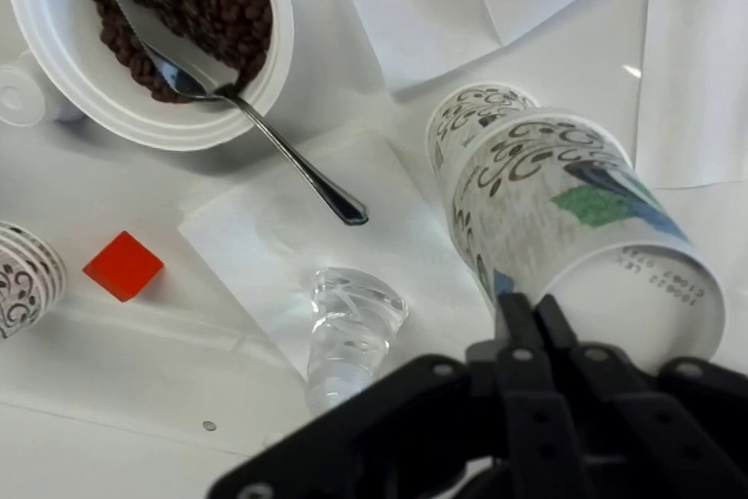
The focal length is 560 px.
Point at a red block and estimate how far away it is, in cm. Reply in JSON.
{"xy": [126, 265], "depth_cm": 43.9}
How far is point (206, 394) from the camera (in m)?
0.534
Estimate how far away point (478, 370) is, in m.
0.130
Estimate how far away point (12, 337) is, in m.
0.506
